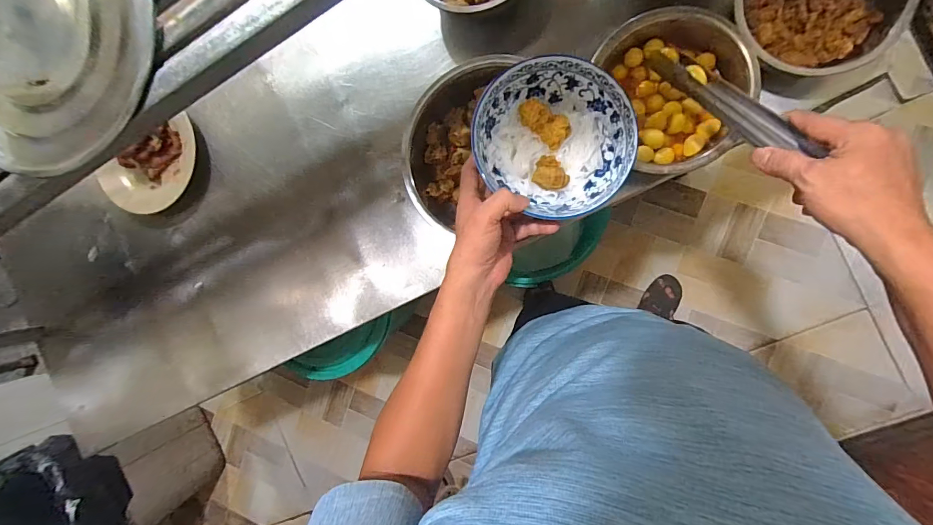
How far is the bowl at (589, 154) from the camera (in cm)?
43.6
